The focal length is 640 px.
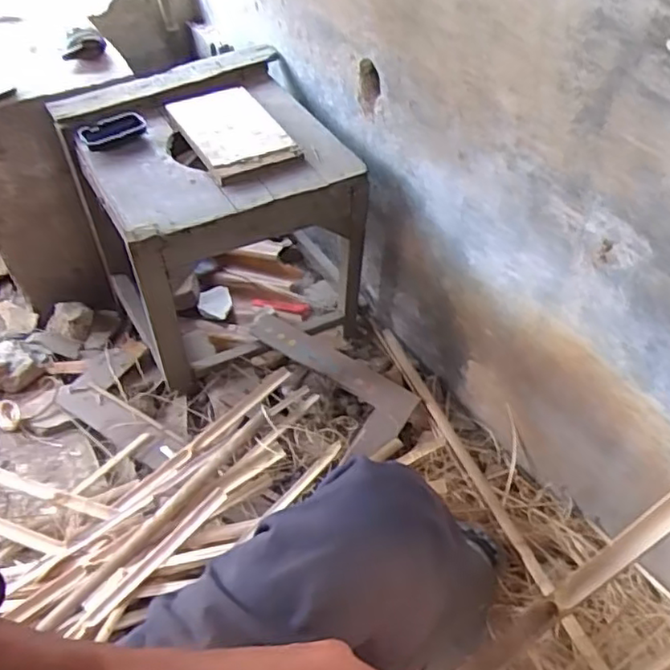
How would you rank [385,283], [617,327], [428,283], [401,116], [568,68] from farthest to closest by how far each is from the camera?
[385,283], [428,283], [401,116], [617,327], [568,68]

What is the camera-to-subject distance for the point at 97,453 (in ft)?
3.93

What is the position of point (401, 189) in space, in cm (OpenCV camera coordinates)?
(11.9, -26.1, 113.8)

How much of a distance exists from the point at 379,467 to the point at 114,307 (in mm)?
1035

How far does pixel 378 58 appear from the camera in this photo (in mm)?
1028

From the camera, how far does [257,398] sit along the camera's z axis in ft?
4.04

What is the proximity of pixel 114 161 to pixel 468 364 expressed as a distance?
2.380ft

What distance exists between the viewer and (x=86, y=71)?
125.3cm

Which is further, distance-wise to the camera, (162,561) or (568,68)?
(162,561)

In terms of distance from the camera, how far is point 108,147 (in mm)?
1135

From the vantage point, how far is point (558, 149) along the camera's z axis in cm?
78.7

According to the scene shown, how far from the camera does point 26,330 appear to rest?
1401mm

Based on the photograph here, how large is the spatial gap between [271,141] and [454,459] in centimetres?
66.0

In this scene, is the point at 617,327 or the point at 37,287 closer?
the point at 617,327

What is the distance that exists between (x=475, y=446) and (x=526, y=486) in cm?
13.1

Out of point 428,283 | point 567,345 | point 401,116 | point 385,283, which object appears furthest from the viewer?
point 385,283

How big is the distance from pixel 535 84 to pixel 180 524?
2.656 feet

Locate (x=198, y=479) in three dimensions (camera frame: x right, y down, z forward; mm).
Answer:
(-229, 243, 1074)

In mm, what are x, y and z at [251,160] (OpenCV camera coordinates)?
(-141, -297, 1090)

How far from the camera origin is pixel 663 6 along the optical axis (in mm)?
609

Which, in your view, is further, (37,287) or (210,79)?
(37,287)

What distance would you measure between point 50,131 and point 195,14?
2.039 ft

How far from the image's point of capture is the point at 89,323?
143.9 centimetres
